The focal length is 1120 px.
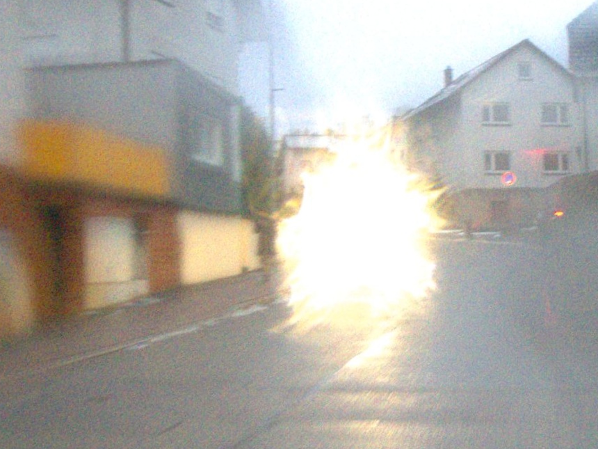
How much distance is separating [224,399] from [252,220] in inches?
774

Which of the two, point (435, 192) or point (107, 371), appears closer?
point (107, 371)

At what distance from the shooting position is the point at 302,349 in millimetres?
12612

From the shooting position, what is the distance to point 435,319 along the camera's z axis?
15.4m

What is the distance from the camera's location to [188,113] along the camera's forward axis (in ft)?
78.9

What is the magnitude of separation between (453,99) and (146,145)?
50.2 m

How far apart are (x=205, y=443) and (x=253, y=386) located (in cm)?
245

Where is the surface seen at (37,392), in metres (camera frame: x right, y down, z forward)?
(-2.27, 1.40, 10.20)

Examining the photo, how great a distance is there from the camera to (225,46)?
37.3m

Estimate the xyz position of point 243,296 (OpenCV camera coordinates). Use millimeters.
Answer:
(-983, 1227, 20493)

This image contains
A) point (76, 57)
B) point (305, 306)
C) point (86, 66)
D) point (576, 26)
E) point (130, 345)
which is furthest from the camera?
point (576, 26)

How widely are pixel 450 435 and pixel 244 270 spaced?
2002 cm

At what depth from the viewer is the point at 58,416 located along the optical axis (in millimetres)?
8764

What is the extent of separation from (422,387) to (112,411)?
2.57m

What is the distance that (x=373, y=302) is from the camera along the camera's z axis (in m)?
18.7

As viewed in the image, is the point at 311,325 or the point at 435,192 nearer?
the point at 311,325

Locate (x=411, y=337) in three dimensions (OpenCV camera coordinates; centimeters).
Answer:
(130, 126, 1300)

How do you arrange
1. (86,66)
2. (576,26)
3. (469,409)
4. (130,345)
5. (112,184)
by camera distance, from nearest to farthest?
(469,409)
(130,345)
(112,184)
(86,66)
(576,26)

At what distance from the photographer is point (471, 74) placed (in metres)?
69.7

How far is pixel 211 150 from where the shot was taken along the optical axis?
26.0 metres

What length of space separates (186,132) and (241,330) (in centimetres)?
966

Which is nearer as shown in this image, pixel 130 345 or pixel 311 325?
pixel 130 345

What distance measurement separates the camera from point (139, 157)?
849 inches
